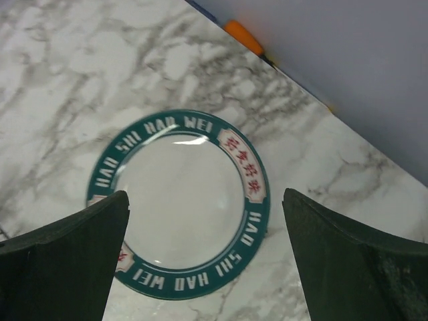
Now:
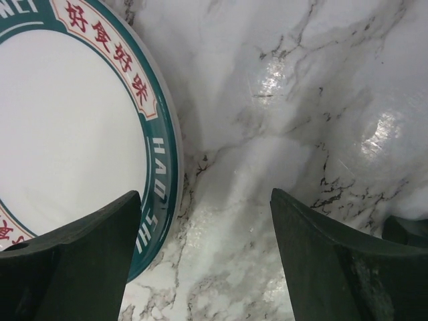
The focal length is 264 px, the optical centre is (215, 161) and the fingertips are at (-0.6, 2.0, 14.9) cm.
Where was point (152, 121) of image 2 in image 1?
[255, 203]
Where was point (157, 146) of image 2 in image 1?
[253, 216]
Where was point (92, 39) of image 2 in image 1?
[233, 155]
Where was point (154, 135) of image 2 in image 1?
[252, 210]
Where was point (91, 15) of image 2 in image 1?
[243, 147]
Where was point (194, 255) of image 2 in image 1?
[241, 291]
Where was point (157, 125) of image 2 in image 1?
[259, 206]
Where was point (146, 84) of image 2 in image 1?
[261, 186]
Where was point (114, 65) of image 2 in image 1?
[240, 170]
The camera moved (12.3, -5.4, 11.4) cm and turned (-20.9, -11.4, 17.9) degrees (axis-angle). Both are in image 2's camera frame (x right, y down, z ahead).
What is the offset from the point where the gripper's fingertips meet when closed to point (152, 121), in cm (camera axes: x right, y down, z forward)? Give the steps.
Same point in image 1: (255, 203)
Lens distortion: small
Corrected for the turn = (255, 203) rotated by (20.9, 11.4, -17.9) degrees = (308, 82)
Shift in x = 308 − 152 = 156 px
Pixels from centre = 308 − 215 = 93 px
Depth = (focal length × move right − pixels from centre × move ahead) / shift = (264 × 12.3 − 93 × 11.4) / 156 = (3247.2 − 1060.2) / 156 = 2187 / 156 = 14.0 cm
Right of the camera = (x − centre x) × depth / focal length = (152 − 215) × 14.0 / 264 = -3.3 cm
Down from the camera = (y − centre y) × depth / focal length = (121 − 161) × 14.0 / 264 = -2.1 cm
From the fingertips = (right, down, depth) − fingertips = (-3.3, -2.1, 14.0) − (-0.6, 2.0, 14.9) = (-2.7, -4.1, -0.9) cm
If I closed now, would that point be between the fingertips? no
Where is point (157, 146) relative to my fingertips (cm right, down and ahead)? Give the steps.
Same point in image 1: (253, 216)
Lens distortion: small
Corrected for the turn = (253, 216) rotated by (20.9, 11.4, -17.9) degrees = (309, 96)
Shift in x = 309 − 157 = 152 px
Pixels from centre = 309 − 215 = 94 px
Depth = (focal length × move right − pixels from centre × move ahead) / shift = (264 × 12.3 − 94 × 11.4) / 152 = (3247.2 − 1071.6) / 152 = 2175.6 / 152 = 14.3 cm
Right of the camera = (x − centre x) × depth / focal length = (157 − 215) × 14.3 / 264 = -3.1 cm
Down from the camera = (y − centre y) × depth / focal length = (146 − 161) × 14.3 / 264 = -0.8 cm
From the fingertips = (right, down, depth) − fingertips = (-3.1, -0.8, 14.3) − (-0.6, 2.0, 14.9) = (-2.5, -2.8, -0.6) cm
If I closed now, would that point be between the fingertips? no
